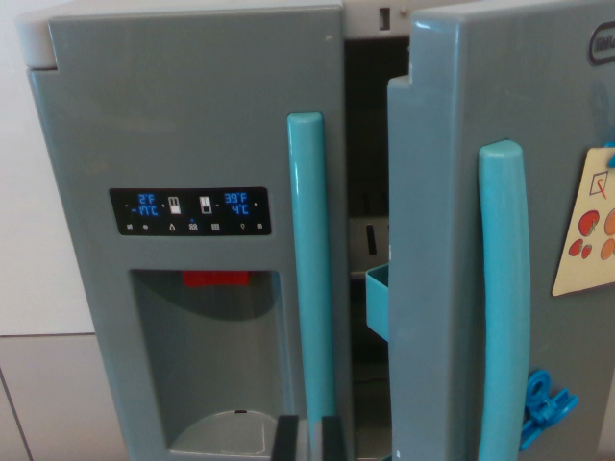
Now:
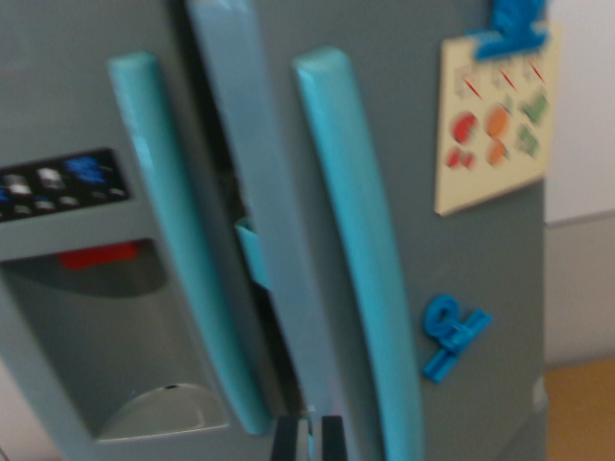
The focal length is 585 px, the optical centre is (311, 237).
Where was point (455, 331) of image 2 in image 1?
[545, 405]
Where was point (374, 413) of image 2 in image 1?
out of view
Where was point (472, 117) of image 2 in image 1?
[597, 215]
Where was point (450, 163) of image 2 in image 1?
[572, 252]
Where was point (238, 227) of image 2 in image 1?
[367, 276]
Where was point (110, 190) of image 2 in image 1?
[257, 224]
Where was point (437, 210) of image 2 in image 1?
[553, 292]
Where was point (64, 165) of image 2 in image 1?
[224, 197]
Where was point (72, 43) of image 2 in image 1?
[259, 96]
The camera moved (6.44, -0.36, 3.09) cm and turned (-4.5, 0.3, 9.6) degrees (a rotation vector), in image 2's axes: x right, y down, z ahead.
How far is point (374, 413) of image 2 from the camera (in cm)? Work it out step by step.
Same point in image 1: out of view, so can't triangulate
Depth by eye ≈ 28.0 cm
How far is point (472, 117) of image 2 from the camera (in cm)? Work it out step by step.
Same point in image 1: (597, 215)
Lens distortion: small
Without the rotation = (597, 215) rotated by (4.5, -0.3, -9.6) degrees = (584, 121)
Parallax in x = 584 − 472 = 112 px
Pixels from centre = 584 − 311 = 273 px
Depth = (focal length × move right − pixels from centre × move ahead) / parallax = (585 × 6.44 − 273 × 3.09) / 112 = (3767.4 − 843.57) / 112 = 2923.83 / 112 = 26.1 cm
